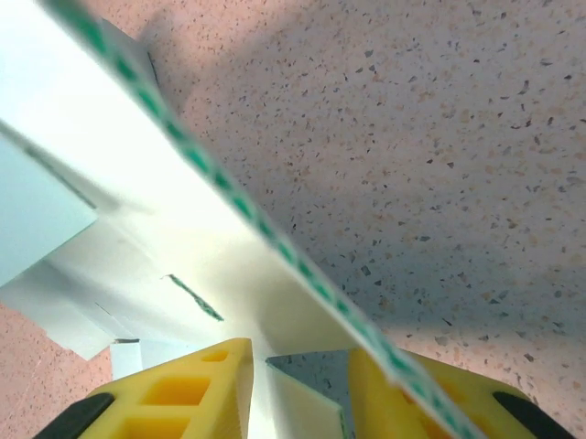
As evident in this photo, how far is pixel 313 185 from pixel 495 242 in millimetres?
85

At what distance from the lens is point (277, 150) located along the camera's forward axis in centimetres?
19.8

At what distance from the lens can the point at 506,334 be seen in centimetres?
12.1

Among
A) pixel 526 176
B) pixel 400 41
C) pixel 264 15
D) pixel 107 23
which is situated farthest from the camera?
pixel 107 23

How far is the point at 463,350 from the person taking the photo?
5.04 inches

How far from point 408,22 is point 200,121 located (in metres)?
0.144

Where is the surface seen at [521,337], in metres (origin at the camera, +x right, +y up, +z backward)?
(0.076, -0.038, -0.119)

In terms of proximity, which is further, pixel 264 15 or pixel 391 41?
pixel 264 15

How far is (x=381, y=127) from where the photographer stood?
164 millimetres

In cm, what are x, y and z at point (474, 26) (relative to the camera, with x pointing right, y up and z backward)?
(7.5, 8.2, -14.7)

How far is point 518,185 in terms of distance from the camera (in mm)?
127

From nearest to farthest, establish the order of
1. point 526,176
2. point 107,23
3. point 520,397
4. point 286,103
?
point 520,397 < point 526,176 < point 286,103 < point 107,23

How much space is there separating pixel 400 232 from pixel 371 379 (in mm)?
86

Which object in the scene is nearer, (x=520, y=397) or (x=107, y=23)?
(x=520, y=397)

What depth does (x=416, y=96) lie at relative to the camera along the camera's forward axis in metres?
0.156

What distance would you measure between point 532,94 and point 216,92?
0.597 ft

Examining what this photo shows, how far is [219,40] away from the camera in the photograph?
0.249 metres

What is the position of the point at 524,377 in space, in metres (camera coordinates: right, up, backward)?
(0.076, -0.051, -0.116)

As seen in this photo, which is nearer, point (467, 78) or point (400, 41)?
point (467, 78)

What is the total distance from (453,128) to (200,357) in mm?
128

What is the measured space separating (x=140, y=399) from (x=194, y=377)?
1.1 centimetres

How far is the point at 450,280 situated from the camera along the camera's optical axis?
13.5 cm

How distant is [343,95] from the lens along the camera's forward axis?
0.588ft
